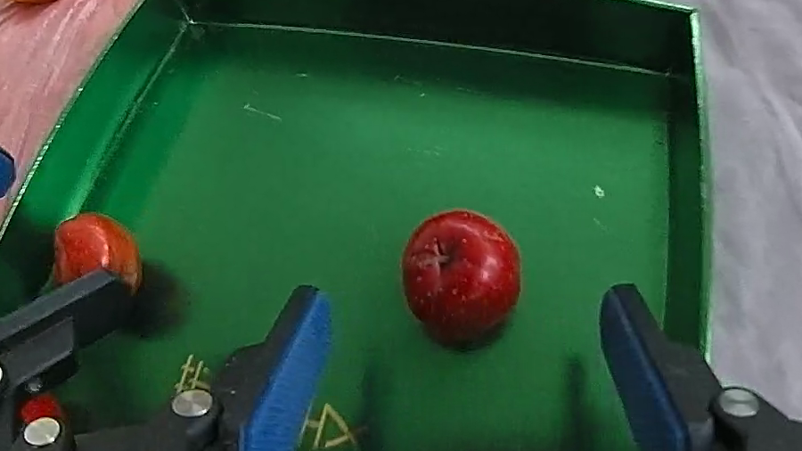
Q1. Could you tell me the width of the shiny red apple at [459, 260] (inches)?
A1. ~1.2 in.

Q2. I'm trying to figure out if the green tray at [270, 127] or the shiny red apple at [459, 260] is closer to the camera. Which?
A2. The shiny red apple.

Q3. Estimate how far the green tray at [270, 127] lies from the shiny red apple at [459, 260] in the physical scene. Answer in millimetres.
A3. ~100 mm.

